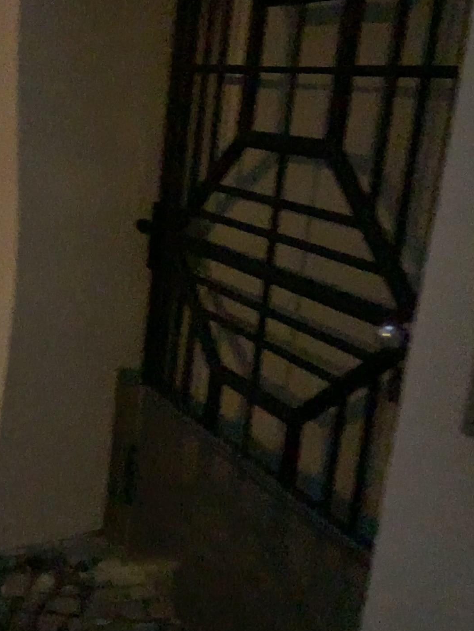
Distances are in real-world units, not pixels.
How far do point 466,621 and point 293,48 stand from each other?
132 centimetres

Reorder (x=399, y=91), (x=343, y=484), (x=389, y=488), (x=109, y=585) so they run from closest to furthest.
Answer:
(x=389, y=488)
(x=399, y=91)
(x=343, y=484)
(x=109, y=585)

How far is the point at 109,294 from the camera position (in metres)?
2.21

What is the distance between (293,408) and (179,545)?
608mm

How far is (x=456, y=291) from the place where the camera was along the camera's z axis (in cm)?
86

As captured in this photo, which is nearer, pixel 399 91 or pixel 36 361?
pixel 399 91

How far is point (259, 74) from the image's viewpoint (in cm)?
187

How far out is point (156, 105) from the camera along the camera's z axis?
210cm

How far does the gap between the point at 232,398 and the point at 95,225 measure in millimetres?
659

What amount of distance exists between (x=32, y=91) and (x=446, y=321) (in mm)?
1499

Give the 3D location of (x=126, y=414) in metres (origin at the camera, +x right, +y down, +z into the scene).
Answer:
(-0.36, 0.32, 2.30)

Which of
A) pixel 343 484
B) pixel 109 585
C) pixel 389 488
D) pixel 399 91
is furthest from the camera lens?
pixel 109 585

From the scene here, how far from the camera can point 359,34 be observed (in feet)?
5.03

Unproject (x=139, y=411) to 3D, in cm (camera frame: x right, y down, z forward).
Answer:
(-30, 30, 222)

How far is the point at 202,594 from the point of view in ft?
6.61

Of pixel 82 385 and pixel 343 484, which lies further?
pixel 82 385

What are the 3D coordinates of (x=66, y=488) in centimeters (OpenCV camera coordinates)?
(-55, 55, 232)

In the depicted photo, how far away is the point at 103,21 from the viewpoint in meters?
1.95

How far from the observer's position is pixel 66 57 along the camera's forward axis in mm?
1926

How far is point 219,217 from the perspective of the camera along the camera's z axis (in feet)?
6.33

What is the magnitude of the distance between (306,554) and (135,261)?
3.36ft

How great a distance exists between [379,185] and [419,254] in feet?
0.76

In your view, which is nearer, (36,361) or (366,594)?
(366,594)
